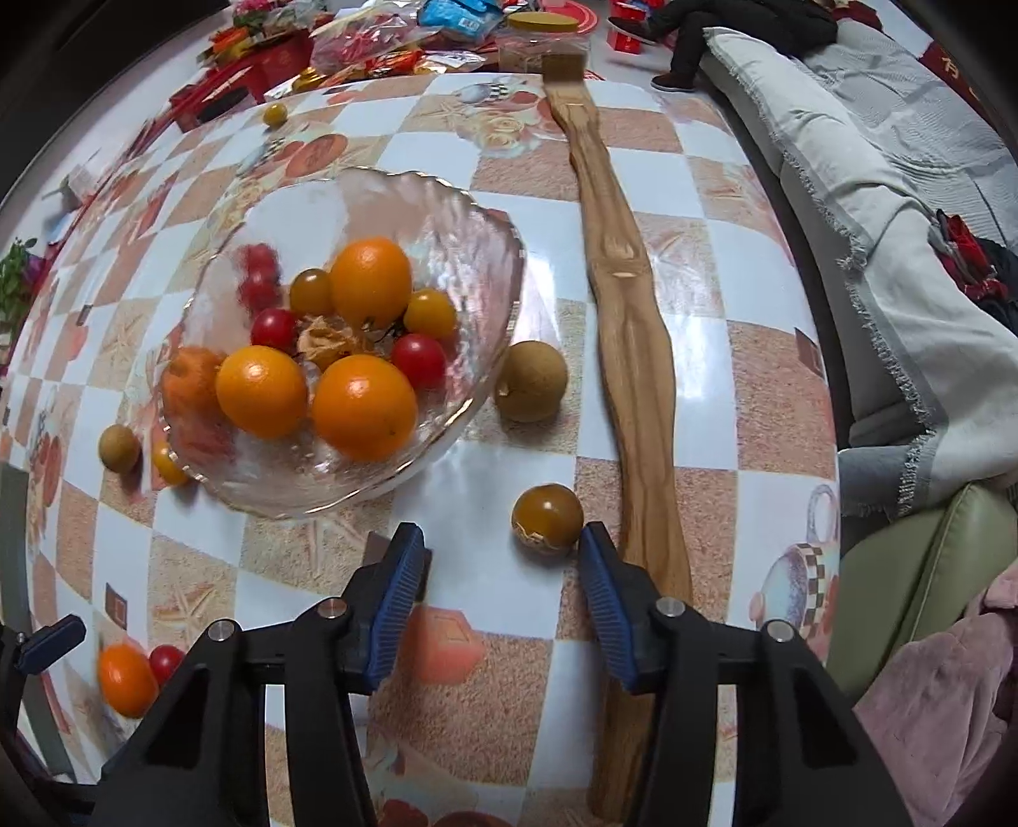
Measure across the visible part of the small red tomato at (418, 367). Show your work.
Real size ≈ 1.9 cm
Edges: (418, 334), (418, 389)
Size in the image = 389 − 334 = 55 px
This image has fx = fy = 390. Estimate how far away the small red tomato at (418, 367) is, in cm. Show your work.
Depth = focal length × real size / size in the image = 390 × 1.9 / 55 = 13.5 cm
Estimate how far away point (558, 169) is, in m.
0.184
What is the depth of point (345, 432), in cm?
11.1
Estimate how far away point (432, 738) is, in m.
0.111
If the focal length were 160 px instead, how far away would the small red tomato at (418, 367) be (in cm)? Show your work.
Depth = focal length × real size / size in the image = 160 × 1.9 / 55 = 5.5 cm
